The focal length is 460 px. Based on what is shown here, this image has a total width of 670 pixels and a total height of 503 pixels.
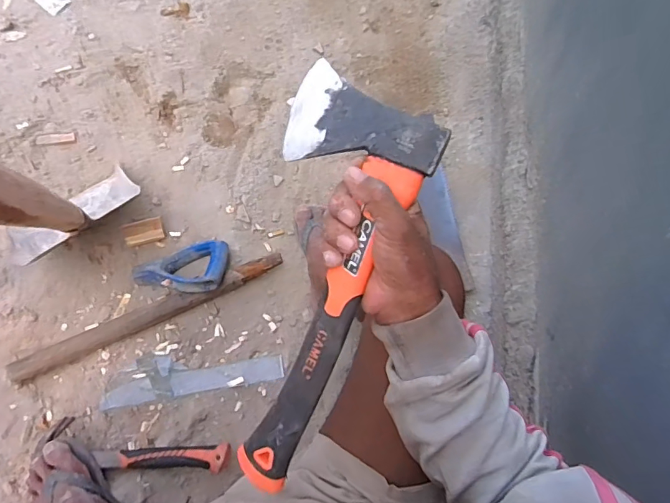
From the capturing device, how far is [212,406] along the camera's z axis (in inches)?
32.32

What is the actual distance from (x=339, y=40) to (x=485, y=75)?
1.304ft

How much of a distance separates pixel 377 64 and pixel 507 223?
0.597 metres

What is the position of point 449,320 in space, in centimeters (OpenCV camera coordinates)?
(9.4, 5.7, 37.5)

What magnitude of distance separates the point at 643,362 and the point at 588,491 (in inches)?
6.92

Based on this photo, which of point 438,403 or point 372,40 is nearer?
point 438,403

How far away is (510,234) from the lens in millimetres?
829

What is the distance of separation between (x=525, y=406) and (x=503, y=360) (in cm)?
10.3

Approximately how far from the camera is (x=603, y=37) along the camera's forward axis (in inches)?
25.47

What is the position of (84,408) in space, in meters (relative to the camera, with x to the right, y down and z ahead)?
(-0.438, 0.275, 0.814)

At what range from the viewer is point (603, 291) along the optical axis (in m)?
0.556

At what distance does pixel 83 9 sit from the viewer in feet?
4.118

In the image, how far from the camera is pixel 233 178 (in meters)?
1.034

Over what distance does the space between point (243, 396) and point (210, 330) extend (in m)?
0.143

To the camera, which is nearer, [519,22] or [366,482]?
[366,482]

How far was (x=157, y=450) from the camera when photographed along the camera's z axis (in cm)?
76.9

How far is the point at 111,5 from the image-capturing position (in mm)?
1268

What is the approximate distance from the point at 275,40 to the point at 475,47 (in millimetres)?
524

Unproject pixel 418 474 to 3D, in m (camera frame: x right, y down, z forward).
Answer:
(0.083, 0.221, 0.457)

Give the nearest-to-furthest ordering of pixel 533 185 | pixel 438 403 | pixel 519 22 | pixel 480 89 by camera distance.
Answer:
1. pixel 438 403
2. pixel 533 185
3. pixel 519 22
4. pixel 480 89

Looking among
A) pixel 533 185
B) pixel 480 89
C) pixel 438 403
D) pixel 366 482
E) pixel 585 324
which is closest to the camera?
pixel 438 403

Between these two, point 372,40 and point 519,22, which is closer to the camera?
point 519,22

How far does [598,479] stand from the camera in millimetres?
371
